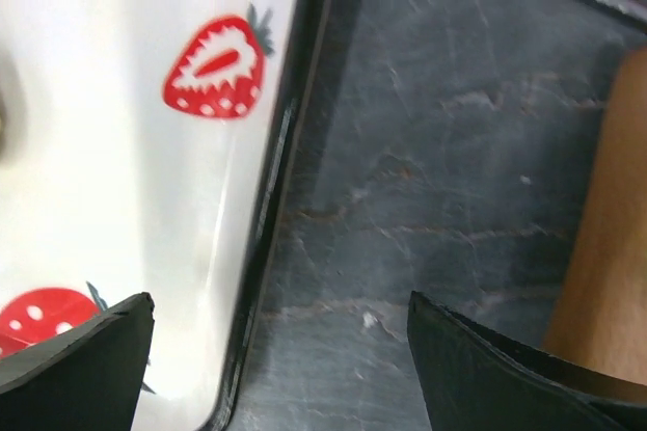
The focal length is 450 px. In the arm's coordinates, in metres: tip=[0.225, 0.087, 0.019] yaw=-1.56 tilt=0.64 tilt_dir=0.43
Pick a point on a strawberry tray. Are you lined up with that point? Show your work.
Strawberry tray: at (149, 90)
Where the gripper would land, going straight down: (292, 286)
Offset right in the picture ≈ -0.049 m
Offset up in the picture ≈ 0.068 m
Picture right, in the arm's axes = (cos(yaw), sin(yaw)) = (cos(-1.56), sin(-1.56)) = (0.011, -1.000)
Picture up, in the arm's axes = (-sin(yaw), cos(yaw)) = (1.000, 0.011)
Move = offset right × picture right + offset up × picture up = -0.049 × (0.011, -1.000) + 0.068 × (1.000, 0.011) = (0.067, 0.050) m
Target = tip + move = (0.225, 0.087) + (0.067, 0.050) = (0.292, 0.137) m
Distance to move = √(0.067² + 0.050²) = 0.084 m
Lined up (within 0.02 m)? 0.084 ≥ 0.02, so no
